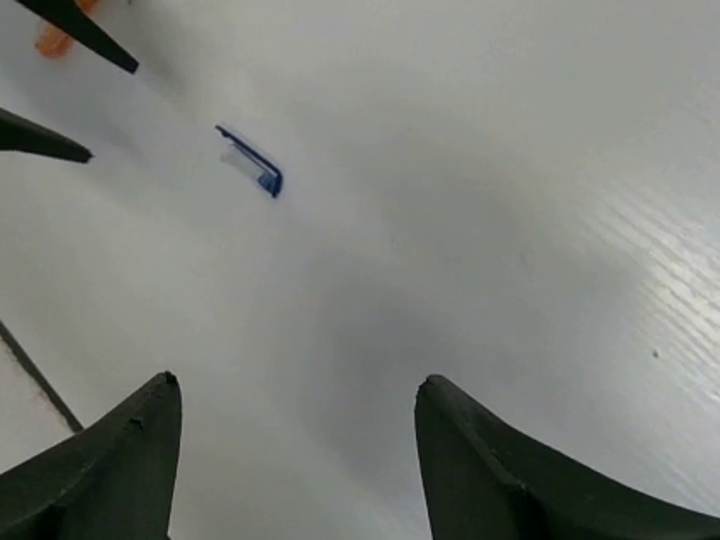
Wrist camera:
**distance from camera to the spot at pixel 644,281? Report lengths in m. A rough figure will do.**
Close to 0.27 meters.

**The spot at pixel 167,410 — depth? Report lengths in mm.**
The camera is 128 millimeters from the spot at pixel 167,410.

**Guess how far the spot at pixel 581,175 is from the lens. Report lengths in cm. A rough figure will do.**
28 centimeters from the camera.

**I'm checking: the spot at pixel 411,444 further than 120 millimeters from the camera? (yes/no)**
yes

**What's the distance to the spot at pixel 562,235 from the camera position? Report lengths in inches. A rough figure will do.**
Looks like 11 inches.

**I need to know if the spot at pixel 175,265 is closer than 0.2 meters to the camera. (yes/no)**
no

